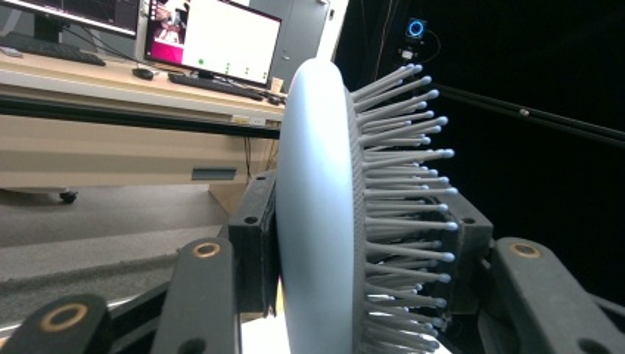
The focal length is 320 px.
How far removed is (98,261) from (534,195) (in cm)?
164.1

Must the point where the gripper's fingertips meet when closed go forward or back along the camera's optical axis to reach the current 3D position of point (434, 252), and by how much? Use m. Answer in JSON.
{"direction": "back", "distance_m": 0.032}

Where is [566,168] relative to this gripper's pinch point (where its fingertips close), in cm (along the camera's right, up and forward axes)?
(74.4, 3.2, 82.8)

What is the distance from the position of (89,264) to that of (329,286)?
1.542 m

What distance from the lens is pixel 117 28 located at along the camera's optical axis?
4.430ft

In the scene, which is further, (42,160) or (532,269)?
(42,160)

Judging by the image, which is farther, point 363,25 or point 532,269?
point 363,25

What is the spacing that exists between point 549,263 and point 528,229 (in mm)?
1180

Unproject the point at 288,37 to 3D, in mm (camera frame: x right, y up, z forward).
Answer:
(-377, 2117, 4840)

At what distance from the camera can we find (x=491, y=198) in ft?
3.689

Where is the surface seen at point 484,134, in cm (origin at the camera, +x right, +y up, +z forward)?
(60.9, 15.0, 113.3)

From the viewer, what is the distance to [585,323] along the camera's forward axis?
0.173ft

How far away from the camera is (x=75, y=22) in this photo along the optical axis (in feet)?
4.176

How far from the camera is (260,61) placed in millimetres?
1700

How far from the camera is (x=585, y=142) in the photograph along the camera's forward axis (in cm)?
90.3

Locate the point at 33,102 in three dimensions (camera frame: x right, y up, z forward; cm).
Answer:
(-67.4, 18.0, 76.4)

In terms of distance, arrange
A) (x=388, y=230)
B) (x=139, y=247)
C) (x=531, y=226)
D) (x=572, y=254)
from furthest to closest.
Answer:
(x=139, y=247)
(x=531, y=226)
(x=572, y=254)
(x=388, y=230)

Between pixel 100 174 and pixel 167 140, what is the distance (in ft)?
0.899

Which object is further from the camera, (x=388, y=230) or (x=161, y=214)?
(x=161, y=214)

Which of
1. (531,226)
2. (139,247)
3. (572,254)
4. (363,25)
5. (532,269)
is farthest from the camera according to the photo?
(139,247)

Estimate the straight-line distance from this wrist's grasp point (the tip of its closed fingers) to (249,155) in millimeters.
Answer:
1492

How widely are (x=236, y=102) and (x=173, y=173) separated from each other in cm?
41.5

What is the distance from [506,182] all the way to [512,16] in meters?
0.546

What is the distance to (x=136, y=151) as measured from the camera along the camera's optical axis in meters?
1.258

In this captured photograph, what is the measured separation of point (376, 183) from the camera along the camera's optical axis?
0.302ft

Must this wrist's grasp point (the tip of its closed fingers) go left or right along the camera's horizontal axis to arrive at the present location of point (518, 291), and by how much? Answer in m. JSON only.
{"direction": "right", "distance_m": 0.030}

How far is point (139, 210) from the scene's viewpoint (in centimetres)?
171.2
